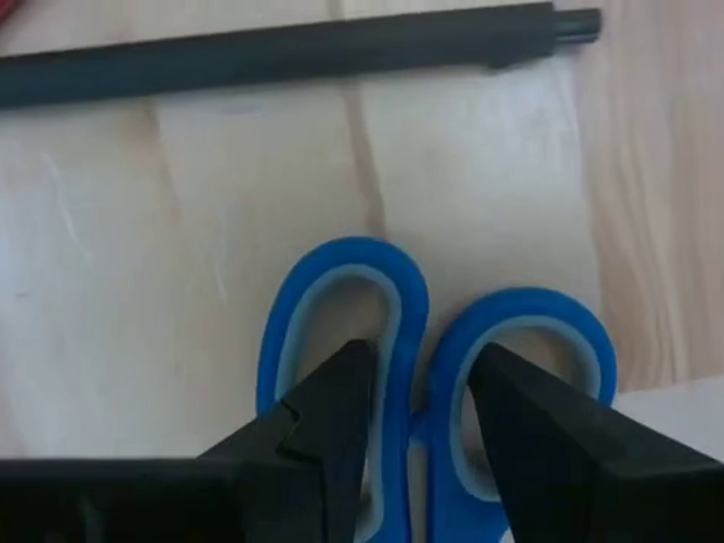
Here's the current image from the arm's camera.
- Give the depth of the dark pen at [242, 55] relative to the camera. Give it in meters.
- about 0.095 m
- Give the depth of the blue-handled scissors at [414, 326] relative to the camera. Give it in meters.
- about 0.099 m
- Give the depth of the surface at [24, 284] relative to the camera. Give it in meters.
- about 0.108 m
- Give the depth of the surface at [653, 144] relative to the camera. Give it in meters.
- about 0.100 m
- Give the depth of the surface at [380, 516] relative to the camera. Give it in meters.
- about 0.103 m
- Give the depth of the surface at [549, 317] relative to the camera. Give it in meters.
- about 0.097 m
